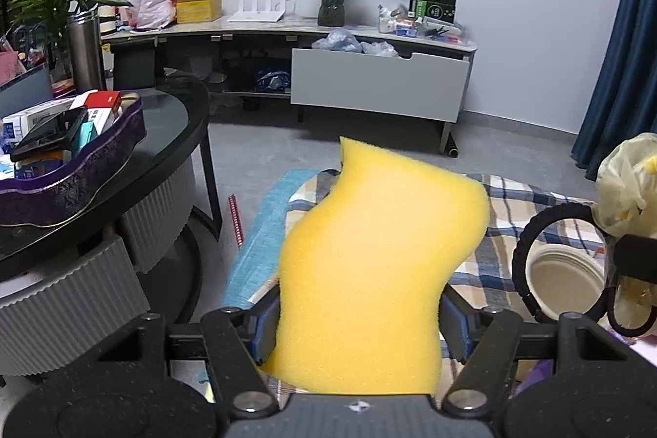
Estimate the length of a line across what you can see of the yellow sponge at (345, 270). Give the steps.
Physical size: about 5.5 cm
Opposite edges: (281, 250), (438, 299)
Size in the image = sqrt((438 - 281)^2 + (299 - 250)^2) = 164 px
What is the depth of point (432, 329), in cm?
10.9
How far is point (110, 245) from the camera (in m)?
0.341
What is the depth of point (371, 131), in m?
1.429
